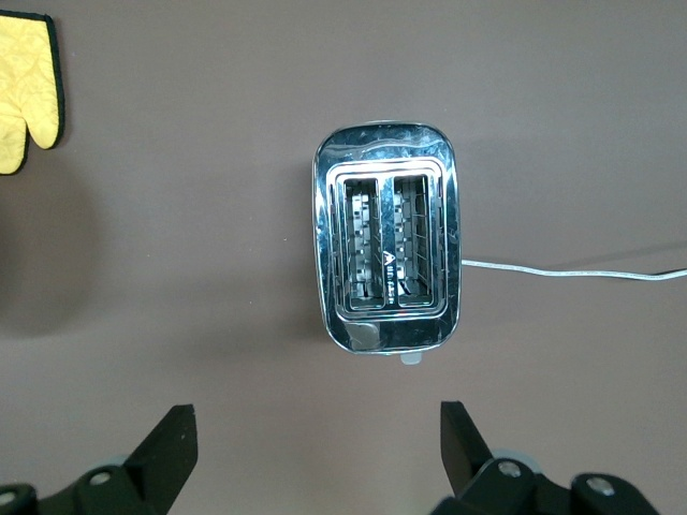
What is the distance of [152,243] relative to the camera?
0.627m

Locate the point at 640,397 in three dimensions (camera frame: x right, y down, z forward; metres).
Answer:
(0.460, 0.216, 0.643)

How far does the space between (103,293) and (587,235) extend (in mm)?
739

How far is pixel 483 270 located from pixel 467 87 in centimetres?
26.7

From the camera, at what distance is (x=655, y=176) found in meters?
0.601

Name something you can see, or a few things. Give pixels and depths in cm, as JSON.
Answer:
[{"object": "toaster", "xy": [390, 252], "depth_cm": 43.9}]

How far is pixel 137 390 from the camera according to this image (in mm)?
657

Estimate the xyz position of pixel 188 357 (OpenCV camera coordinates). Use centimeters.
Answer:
(-24.7, 15.5, 64.9)

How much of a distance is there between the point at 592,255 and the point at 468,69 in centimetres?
33.0

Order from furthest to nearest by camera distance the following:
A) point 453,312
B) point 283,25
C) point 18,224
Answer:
point 18,224 > point 283,25 > point 453,312

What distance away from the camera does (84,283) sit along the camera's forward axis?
635 millimetres

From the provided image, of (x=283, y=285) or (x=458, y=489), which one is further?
(x=283, y=285)

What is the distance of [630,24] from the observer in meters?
0.576

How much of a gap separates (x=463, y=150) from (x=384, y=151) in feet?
0.735

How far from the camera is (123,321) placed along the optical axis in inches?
25.29

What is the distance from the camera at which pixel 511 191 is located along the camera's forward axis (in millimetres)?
608

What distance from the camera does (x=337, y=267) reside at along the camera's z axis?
0.444 meters

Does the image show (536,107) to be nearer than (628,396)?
Yes
